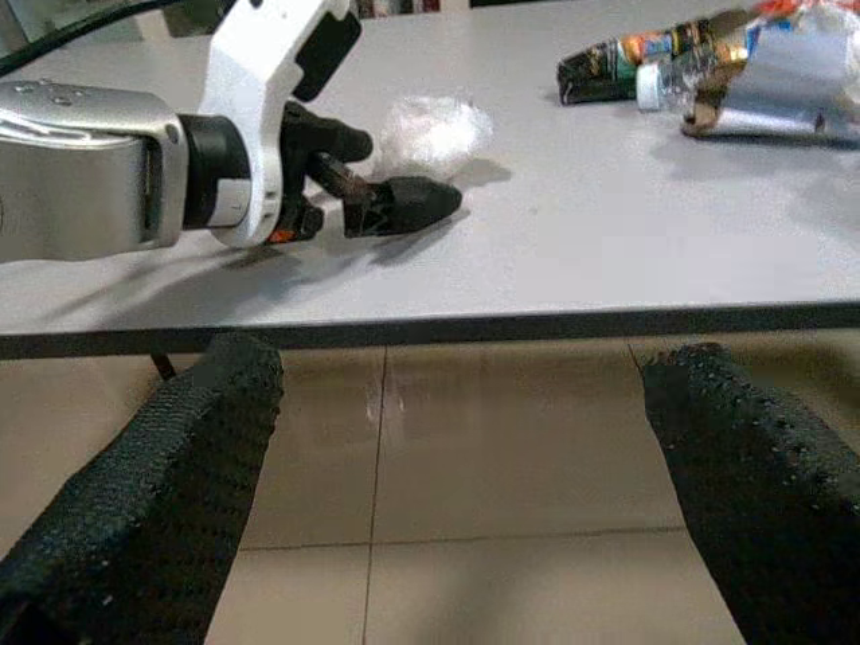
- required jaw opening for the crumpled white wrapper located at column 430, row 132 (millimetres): 62
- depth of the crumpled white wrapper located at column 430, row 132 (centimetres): 29.4
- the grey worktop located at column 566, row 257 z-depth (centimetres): 26.1
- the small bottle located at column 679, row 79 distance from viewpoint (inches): 15.0
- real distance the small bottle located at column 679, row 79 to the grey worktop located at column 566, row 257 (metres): 0.214
